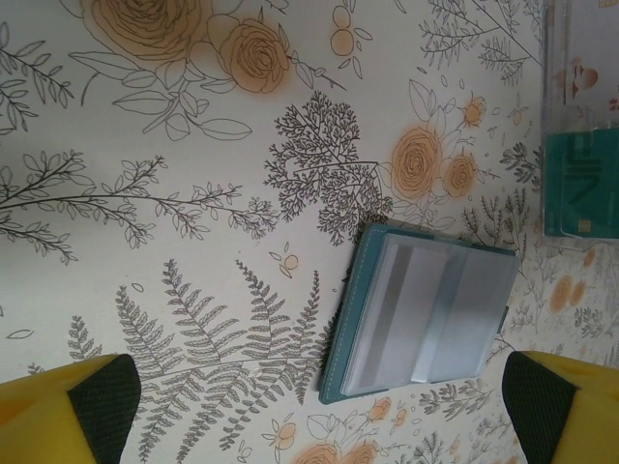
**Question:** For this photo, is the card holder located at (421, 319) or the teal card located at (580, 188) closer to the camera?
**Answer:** The card holder

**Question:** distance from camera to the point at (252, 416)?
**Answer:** 192 millimetres

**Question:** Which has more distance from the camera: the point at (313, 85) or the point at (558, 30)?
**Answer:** The point at (558, 30)

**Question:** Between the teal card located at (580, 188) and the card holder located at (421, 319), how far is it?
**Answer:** 162 millimetres

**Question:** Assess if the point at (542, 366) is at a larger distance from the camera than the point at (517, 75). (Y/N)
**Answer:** N

